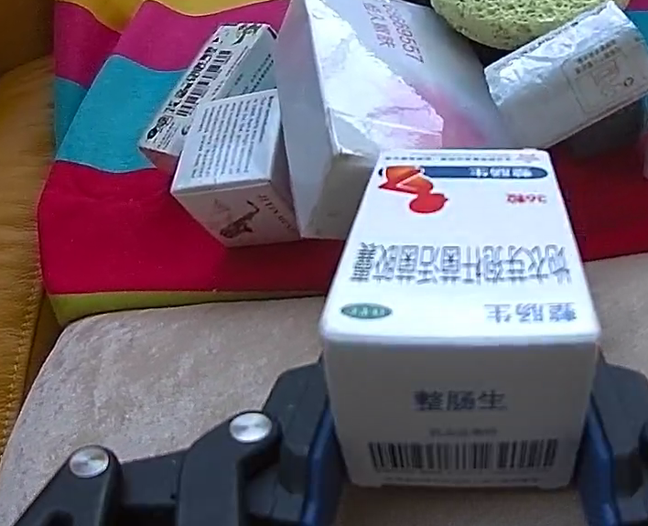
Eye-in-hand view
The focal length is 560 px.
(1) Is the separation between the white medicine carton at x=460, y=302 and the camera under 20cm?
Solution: yes
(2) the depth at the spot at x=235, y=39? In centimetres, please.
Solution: I'd say 23.9cm.
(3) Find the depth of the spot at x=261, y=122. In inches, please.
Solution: It's about 7.4in away.
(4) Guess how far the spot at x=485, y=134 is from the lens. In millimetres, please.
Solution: The depth is 155mm.
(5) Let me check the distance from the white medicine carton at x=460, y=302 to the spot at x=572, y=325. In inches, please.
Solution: That's roughly 0.7in.
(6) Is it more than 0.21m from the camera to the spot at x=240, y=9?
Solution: yes
